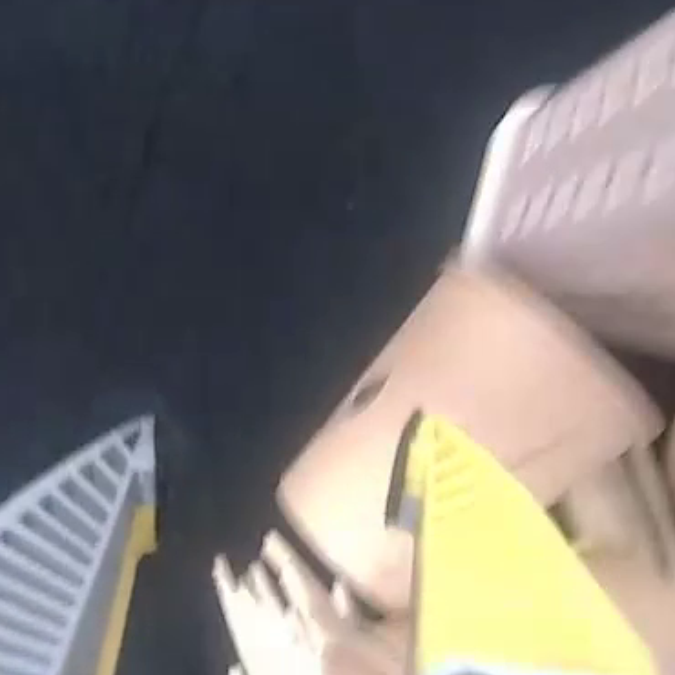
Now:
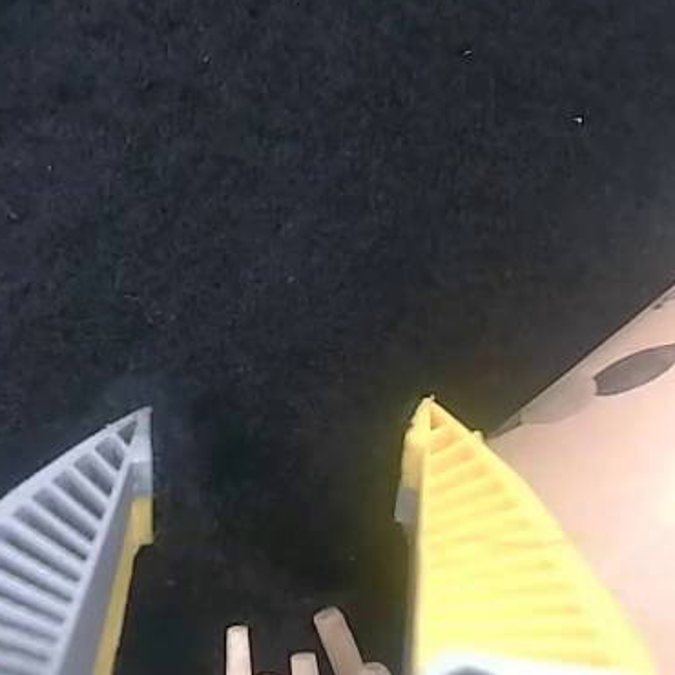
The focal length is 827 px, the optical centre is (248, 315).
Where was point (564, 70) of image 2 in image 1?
[354, 175]
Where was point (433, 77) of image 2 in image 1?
[264, 218]
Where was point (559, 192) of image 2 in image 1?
[370, 260]
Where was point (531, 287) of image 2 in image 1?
[365, 328]
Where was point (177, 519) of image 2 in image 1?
[185, 531]
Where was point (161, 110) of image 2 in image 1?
[104, 308]
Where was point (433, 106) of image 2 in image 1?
[269, 237]
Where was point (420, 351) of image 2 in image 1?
[302, 393]
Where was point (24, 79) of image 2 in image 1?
[23, 321]
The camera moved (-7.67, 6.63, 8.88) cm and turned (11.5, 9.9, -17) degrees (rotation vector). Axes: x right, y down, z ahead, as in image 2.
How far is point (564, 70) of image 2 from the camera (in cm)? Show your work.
Same point in image 1: (354, 175)
Lens distortion: small
Without the rotation = (354, 175) rotated by (-11.5, -9.9, 17) degrees = (223, 356)
Disparity in x = 223 - 564 = -341 px
Pixels from centre = 223 - 248 = -25 px
Depth = (focal length · move right - pixels from centre · move ahead) / disparity = (827 · (-7.67) - (-25) · 8.88) / (-341) = (-6343.09 - (-222)) / (-341) = -6121.09 / (-341) = 18.0 cm
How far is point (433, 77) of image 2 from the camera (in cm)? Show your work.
Same point in image 1: (264, 218)
Lens distortion: small
Without the rotation = (264, 218) rotated by (-11.5, -9.9, 17) degrees = (125, 370)
Disparity in x = 125 - 433 = -308 px
Pixels from centre = 125 - 248 = -123 px
Depth = (focal length · move right - pixels from centre · move ahead) / disparity = (827 · (-7.67) - (-123) · 8.88) / (-308) = (-6343.09 - (-1092.24)) / (-308) = -5250.85 / (-308) = 17.0 cm
